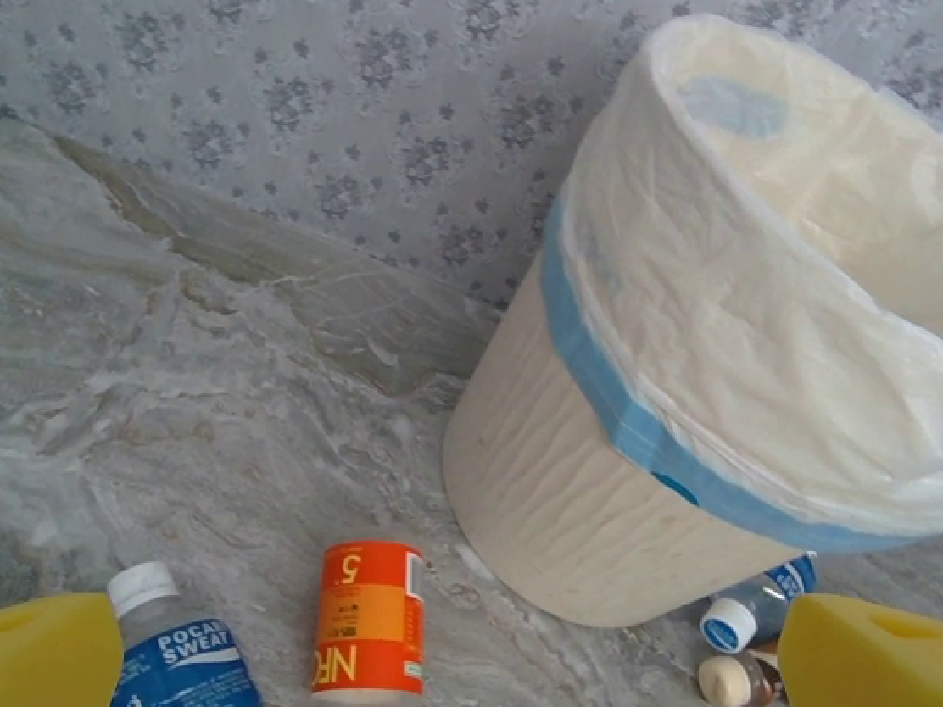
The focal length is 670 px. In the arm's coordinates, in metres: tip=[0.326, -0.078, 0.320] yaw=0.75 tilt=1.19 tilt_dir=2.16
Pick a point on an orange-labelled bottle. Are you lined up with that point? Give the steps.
Orange-labelled bottle: pixel (368, 629)
Going straight down, the gripper lands: below the image
Gap right in the image ~ 0.055 m
Gap up in the image ~ 0.093 m
Image right, in the arm's axes = (cos(yaw), sin(yaw)) = (cos(0.75), sin(0.75)) = (0.732, 0.682)
Image up, in the arm's axes = (-sin(yaw), cos(yaw)) = (-0.682, 0.732)
Move = gap right * image right + gap up * image up = 0.055 * (0.732, 0.682) + 0.093 * (-0.682, 0.732) = (-0.023, 0.106) m
New position = tip + move = (0.326, -0.078) + (-0.023, 0.106) = (0.303, 0.028) m
Length of the move = sqrt((-0.023)**2 + 0.106**2) = 0.108 m
Lined up (within 0.02 m)? 0.108 >= 0.02, so no
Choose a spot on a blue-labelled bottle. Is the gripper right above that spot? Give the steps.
Blue-labelled bottle: pixel (177, 685)
Going straight down, the gripper lands: below the image
Gap right in the image ~ -0.031 m
Gap up in the image ~ 0.055 m
Image right, in the arm's axes = (cos(yaw), sin(yaw)) = (cos(0.75), sin(0.75)) = (0.732, 0.682)
Image up, in the arm's axes = (-sin(yaw), cos(yaw)) = (-0.682, 0.732)
Move = gap right * image right + gap up * image up = -0.031 * (0.732, 0.682) + 0.055 * (-0.682, 0.732) = (-0.060, 0.019) m
New position = tip + move = (0.326, -0.078) + (-0.060, 0.019) = (0.266, -0.059) m
Length of the move = sqrt((-0.060)**2 + 0.019**2) = 0.063 m
Lined up (within 0.02 m)? 0.063 >= 0.02, so no
